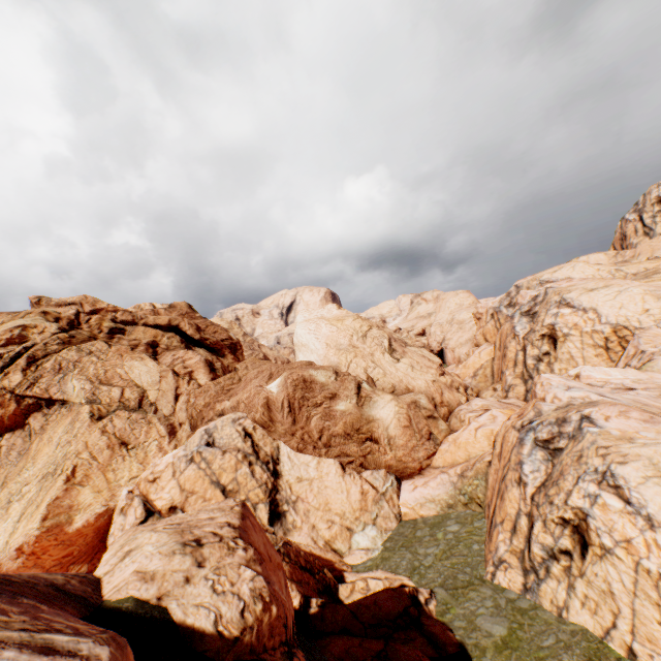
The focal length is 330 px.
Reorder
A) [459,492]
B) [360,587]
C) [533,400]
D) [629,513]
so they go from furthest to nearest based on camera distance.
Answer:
[459,492]
[533,400]
[360,587]
[629,513]

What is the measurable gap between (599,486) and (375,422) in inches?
736

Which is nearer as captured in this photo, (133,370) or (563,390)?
(563,390)

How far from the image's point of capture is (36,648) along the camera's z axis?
300 centimetres

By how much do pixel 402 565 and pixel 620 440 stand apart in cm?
1391

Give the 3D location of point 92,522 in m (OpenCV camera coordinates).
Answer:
(-18.60, 14.97, 25.83)

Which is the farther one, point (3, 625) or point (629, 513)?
point (629, 513)

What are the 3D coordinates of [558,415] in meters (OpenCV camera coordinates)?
(12.12, 4.54, 17.59)

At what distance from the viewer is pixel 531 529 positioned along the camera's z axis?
15336 millimetres

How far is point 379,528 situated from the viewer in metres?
24.8

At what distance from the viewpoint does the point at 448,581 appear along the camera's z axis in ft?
57.7

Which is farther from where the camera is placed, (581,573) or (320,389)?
(320,389)

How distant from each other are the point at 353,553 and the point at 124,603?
2085 cm

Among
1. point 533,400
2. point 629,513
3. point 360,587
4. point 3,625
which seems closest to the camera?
point 3,625

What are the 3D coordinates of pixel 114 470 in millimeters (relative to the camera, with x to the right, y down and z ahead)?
(-18454, 11936, 28188)

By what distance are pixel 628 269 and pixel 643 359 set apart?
1034 inches

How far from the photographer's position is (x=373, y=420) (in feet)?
100

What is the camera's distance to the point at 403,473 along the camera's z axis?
98.0ft

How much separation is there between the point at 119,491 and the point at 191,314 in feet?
99.4

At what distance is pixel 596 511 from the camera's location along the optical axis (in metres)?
12.9

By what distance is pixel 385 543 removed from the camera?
76.3ft

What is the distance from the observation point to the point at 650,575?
11125mm

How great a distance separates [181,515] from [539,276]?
57355 millimetres
